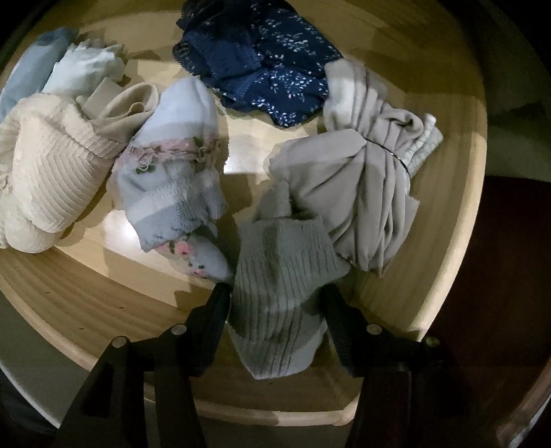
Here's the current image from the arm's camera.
From where the picture was taken, pixel 326,272 is about 9.9 centimeters away.
The 3D distance between pixel 405,117 and pixel 281,292 comes to 9.7 centimeters.
Measured from the camera, pixel 456,228 is 6.4 centimeters away.
The z-distance from the camera to pixel 281,292 is 9.4 centimeters.
The camera sees pixel 405,117 at a depth of 7.1 centimeters.
When pixel 342,65 and pixel 361,282 are compared by camera distance, the farther is pixel 361,282.
The z-distance from the camera to pixel 364,301 is 11.5 centimeters.
The direct distance between pixel 342,65 and pixel 361,282 works out to 12.3 centimeters.
